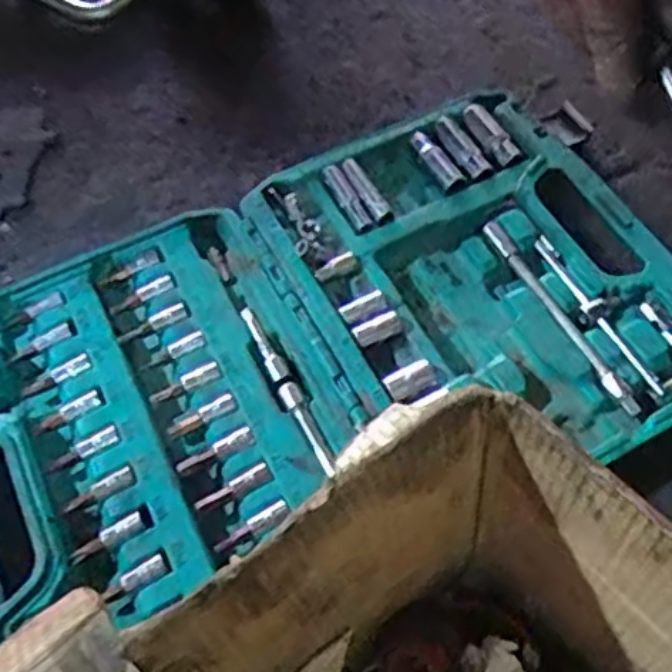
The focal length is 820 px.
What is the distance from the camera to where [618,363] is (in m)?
0.411

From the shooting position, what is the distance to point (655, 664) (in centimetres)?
25.6

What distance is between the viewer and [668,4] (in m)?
0.298

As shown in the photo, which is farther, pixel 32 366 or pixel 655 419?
pixel 32 366

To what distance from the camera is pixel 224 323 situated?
448 millimetres

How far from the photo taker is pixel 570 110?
0.530 meters

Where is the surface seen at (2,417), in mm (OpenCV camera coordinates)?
(-166, 41, 436)

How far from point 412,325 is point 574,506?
21.2cm

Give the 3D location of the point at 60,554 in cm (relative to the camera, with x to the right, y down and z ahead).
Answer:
(-12.2, 9.8, 39.0)

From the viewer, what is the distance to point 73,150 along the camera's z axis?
1.892 feet

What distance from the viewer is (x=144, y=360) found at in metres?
0.448

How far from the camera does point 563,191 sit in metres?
0.471

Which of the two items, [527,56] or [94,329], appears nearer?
[94,329]

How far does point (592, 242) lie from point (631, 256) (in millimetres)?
24

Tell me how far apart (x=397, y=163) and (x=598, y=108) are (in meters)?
0.148

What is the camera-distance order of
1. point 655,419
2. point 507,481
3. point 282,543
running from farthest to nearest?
point 655,419 > point 507,481 > point 282,543

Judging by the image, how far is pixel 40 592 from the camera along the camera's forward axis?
1.255 feet

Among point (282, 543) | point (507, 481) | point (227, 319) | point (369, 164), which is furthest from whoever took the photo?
point (369, 164)

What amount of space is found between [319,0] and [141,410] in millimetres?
373

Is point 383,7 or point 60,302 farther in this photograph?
point 383,7

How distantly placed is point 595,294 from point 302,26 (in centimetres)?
33.0

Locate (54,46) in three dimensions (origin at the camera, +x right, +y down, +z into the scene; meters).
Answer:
(-0.211, -0.221, 0.642)

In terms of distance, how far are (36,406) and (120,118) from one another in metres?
0.237
